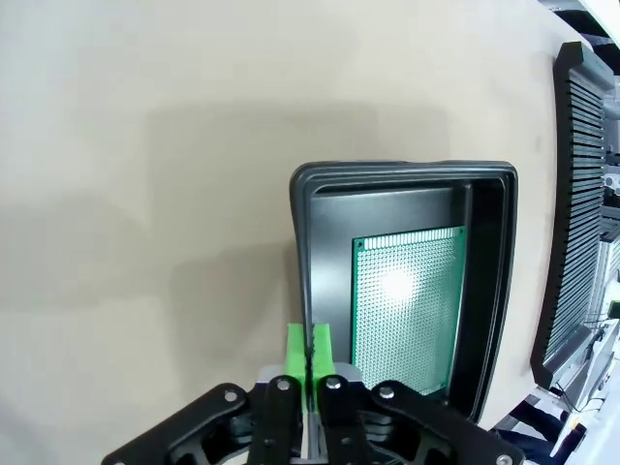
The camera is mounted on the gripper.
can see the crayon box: nope
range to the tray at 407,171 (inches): 5.5
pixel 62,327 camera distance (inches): 5.6
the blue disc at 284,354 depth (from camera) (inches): not in the image
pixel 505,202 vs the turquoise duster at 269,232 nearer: not found
